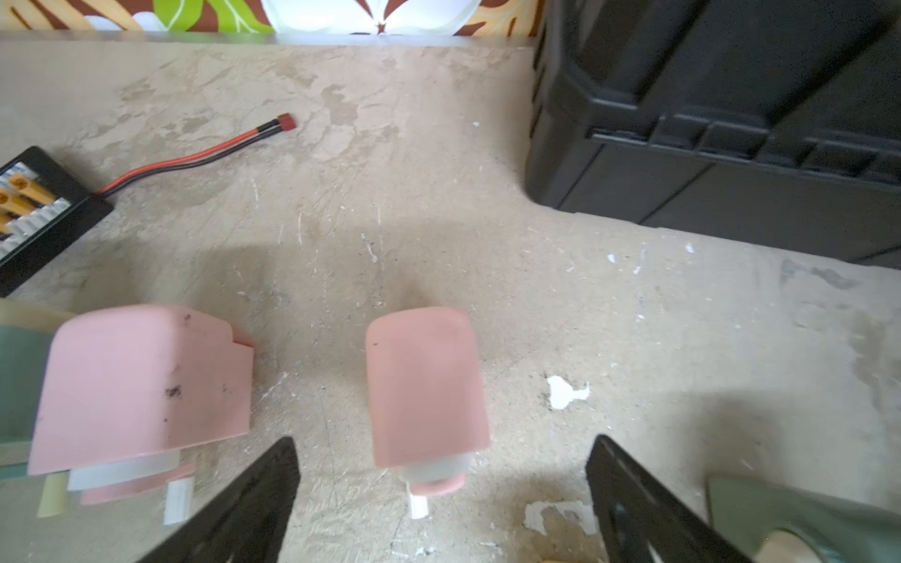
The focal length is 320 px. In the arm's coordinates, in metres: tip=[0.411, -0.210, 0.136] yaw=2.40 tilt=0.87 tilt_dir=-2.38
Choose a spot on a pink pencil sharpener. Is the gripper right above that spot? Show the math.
Pink pencil sharpener: at (423, 391)
Spot straight below the gripper: (440, 443)
Gap right in the picture ≈ -0.007 m
Gap up in the picture ≈ 0.019 m
Picture right, in the arm's axes = (cos(yaw), sin(yaw)) = (cos(2.40), sin(2.40)) = (-0.737, 0.675)
Picture up, in the arm's axes = (-sin(yaw), cos(yaw)) = (-0.675, -0.737)
Move = gap right × picture right + gap up × picture up = -0.007 × (-0.737, 0.675) + 0.019 × (-0.675, -0.737) = (-0.008, -0.019) m
Target = tip + move = (0.411, -0.210) + (-0.008, -0.019) = (0.403, -0.229) m
Length of the move = √((-0.008)² + (-0.019)²) = 0.021 m
Lined up (within 0.02 m)? 0.021 ≥ 0.02, so no
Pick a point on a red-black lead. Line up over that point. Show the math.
Red-black lead: at (177, 164)
Spot straight below the gripper: (440, 443)
Gap right in the picture ≈ -0.206 m
Gap up in the picture ≈ 0.182 m
Picture right, in the arm's axes = (cos(yaw), sin(yaw)) = (cos(2.40), sin(2.40)) = (-0.737, 0.675)
Picture up, in the arm's axes = (-sin(yaw), cos(yaw)) = (-0.675, -0.737)
Move = gap right × picture right + gap up × picture up = -0.206 × (-0.737, 0.675) + 0.182 × (-0.675, -0.737) = (0.029, -0.273) m
Target = tip + move = (0.411, -0.210) + (0.029, -0.273) = (0.440, -0.483) m
Length of the move = √(0.029² + (-0.273)²) = 0.275 m
Lined up to begin with (within 0.02 m)? 0.275 ≥ 0.02, so no
